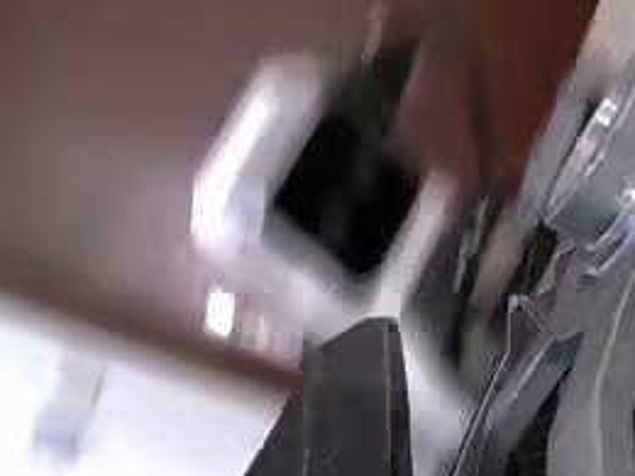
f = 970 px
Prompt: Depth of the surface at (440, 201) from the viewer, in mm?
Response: roughly 225 millimetres

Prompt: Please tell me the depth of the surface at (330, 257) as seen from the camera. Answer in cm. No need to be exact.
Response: roughly 22 centimetres

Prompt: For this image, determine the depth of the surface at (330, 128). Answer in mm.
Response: roughly 210 millimetres

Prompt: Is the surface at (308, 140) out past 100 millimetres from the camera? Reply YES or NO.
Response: YES

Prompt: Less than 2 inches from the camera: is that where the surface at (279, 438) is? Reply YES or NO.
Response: NO

